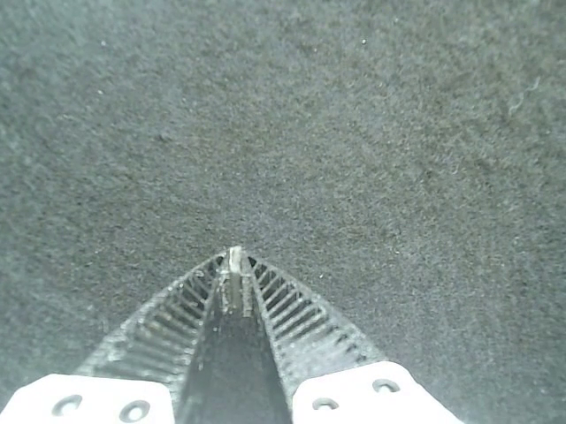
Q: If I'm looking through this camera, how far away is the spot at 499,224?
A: Around 13.1 cm
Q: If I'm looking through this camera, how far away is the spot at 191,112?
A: Around 12.1 cm
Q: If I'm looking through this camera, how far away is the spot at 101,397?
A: Around 7.3 cm
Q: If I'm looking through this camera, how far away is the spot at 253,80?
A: Around 12.3 cm
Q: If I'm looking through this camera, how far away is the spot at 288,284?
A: Around 10.7 cm
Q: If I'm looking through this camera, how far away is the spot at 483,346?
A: Around 13.1 cm
